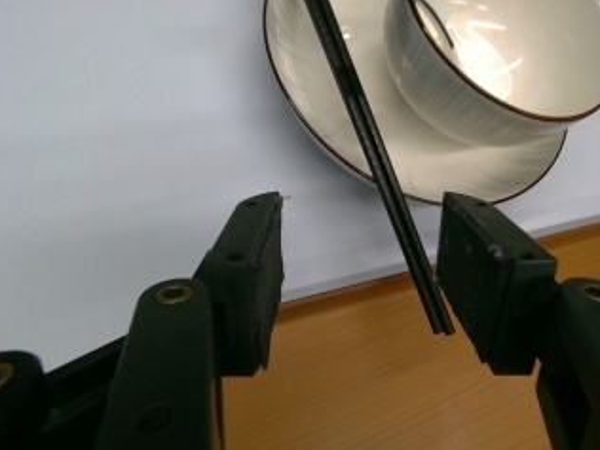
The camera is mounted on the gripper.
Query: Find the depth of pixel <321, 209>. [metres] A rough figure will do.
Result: From the viewpoint of this photo, pixel <321, 209> is 0.20 m away.
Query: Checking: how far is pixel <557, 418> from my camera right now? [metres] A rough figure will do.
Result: In camera coordinates, pixel <557, 418> has a depth of 0.07 m.
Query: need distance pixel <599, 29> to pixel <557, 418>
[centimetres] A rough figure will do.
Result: The estimated distance from pixel <557, 418> to pixel <599, 29> is 21 cm.
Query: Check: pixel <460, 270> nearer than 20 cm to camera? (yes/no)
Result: Yes.
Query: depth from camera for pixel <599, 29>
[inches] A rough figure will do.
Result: Along the camera's viewing axis, pixel <599, 29> is 8 in out.
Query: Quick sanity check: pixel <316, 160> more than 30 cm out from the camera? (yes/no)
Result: No.
